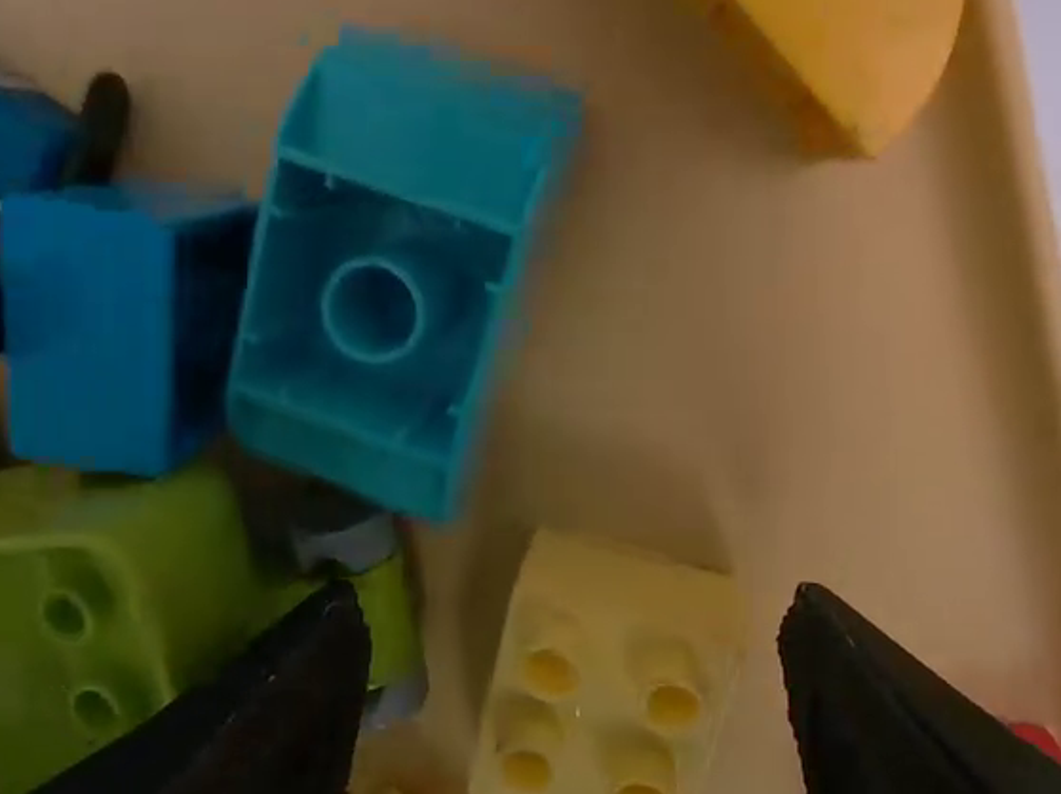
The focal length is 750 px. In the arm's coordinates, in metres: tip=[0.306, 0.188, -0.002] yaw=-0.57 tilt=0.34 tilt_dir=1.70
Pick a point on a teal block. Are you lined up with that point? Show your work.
Teal block: pixel (390, 264)
Where the gripper would land: (577, 611)
Offset right in the picture ≈ -0.021 m
Offset up in the picture ≈ 0.046 m
Picture right, in the arm's axes = (cos(yaw), sin(yaw)) = (cos(-0.57), sin(-0.57)) = (0.842, -0.540)
Picture up, in the arm's axes = (-sin(yaw), cos(yaw)) = (0.540, 0.842)
Move = offset right · picture right + offset up · picture up = -0.021 · (0.842, -0.540) + 0.046 · (0.540, 0.842) = (0.007, 0.050) m
Goal = tip + move = (0.306, 0.188) + (0.007, 0.050) = (0.313, 0.238) m
Length of the move = √(0.007² + 0.050²) = 0.050 m
Lined up (within 0.02 m)? 0.050 ≥ 0.02, so no
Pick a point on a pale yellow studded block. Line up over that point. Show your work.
Pale yellow studded block: pixel (599, 682)
Where the gripper would land: (577, 611)
Offset right in the picture ≈ 0.003 m
Offset up in the picture ≈ -0.010 m
Picture right, in the arm's axes = (cos(yaw), sin(yaw)) = (cos(-0.57), sin(-0.57)) = (0.842, -0.540)
Picture up, in the arm's axes = (-sin(yaw), cos(yaw)) = (0.540, 0.842)
Move = offset right · picture right + offset up · picture up = 0.003 · (0.842, -0.540) + (-0.010) · (0.540, 0.842) = (-0.003, -0.010) m
Goal = tip + move = (0.306, 0.188) + (-0.003, -0.010) = (0.303, 0.178) m
Length of the move = √((-0.003)² + (-0.010)²) = 0.010 m
Lined up before moving (within 0.02 m)? 0.010 < 0.02, so yes
